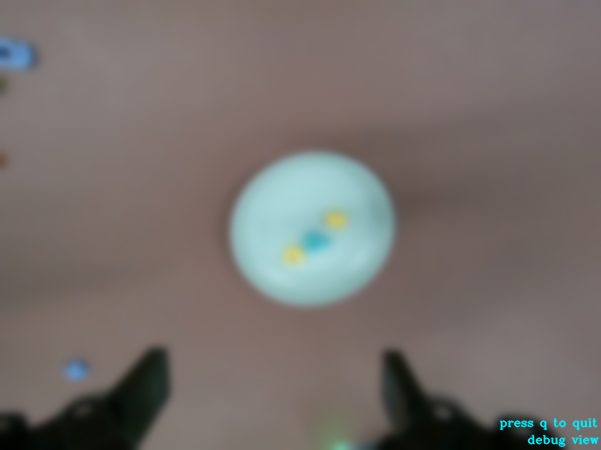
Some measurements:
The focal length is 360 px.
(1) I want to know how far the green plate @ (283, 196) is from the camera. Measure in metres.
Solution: Roughly 0.442 m.
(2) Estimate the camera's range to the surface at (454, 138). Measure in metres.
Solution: Roughly 0.444 m.
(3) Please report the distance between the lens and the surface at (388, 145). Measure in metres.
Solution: Roughly 0.439 m.
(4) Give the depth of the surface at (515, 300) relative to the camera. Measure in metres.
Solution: Roughly 0.544 m.
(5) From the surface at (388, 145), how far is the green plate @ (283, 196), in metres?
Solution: Roughly 0.141 m.
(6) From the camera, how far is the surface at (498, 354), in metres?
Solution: Roughly 0.581 m.
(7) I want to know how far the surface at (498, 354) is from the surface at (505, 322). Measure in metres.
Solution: Roughly 0.062 m.
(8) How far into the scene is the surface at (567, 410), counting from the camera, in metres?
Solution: Roughly 0.647 m.
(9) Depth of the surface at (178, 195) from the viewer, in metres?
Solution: Roughly 0.435 m.
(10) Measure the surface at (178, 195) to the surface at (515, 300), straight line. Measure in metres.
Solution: Roughly 0.504 m.
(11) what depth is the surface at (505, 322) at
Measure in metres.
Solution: Roughly 0.559 m.
